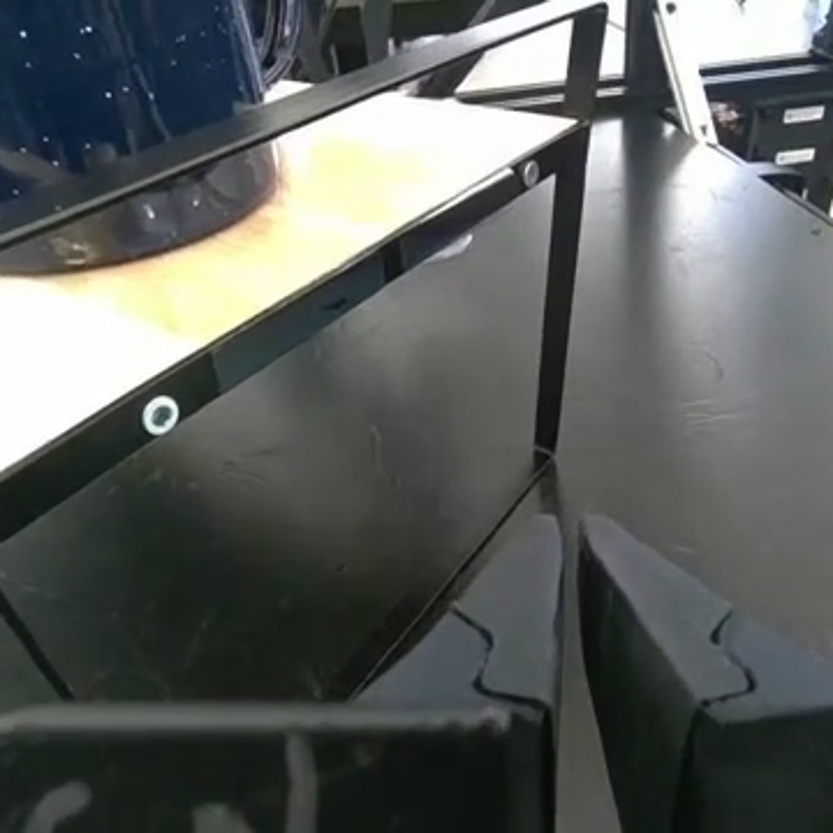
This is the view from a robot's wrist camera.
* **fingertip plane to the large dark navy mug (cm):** 7.1
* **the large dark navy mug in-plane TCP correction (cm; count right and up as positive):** (-11.4, 6.7)
